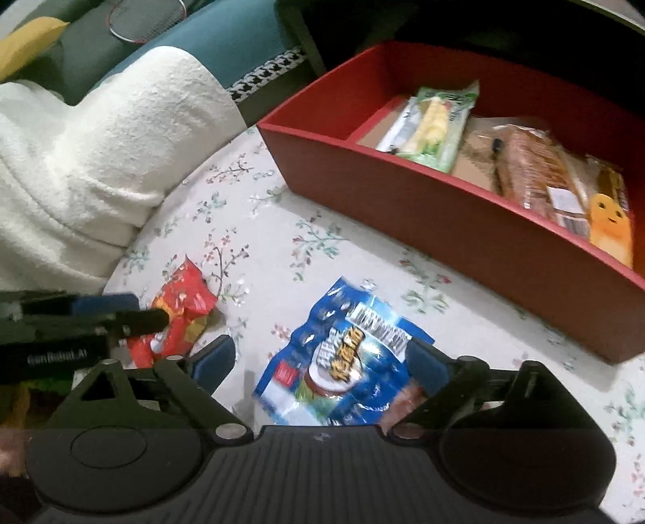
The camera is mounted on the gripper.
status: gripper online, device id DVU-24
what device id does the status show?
DVU-24
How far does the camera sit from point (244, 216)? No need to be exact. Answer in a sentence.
That's 25 centimetres.
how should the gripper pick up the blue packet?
grip it gently by its edges so the wrapper doesn't tear and the contents don't get crushed.
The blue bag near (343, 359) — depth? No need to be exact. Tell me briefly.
Estimated at 15 centimetres.
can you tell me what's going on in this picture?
a black robot gripper is over a floral cloth with a couple of shiny snack packets on it, next to an open box holding more packaged food and a fluffy white fabric.
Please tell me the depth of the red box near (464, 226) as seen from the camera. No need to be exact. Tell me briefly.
14 centimetres, roughly.
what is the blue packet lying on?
it's lying on the white floral cloth.
